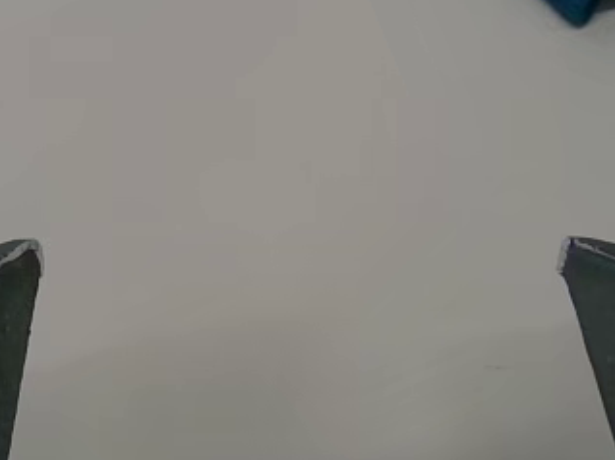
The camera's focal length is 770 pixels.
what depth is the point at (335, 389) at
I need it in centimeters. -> 11.6 cm
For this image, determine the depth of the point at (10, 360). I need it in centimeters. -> 8.6 cm
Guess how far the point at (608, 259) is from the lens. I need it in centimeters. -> 9.2 cm
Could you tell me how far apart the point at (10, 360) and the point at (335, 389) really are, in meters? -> 0.049 m
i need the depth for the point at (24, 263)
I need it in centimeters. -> 9.1 cm
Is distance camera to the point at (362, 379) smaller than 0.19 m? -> yes
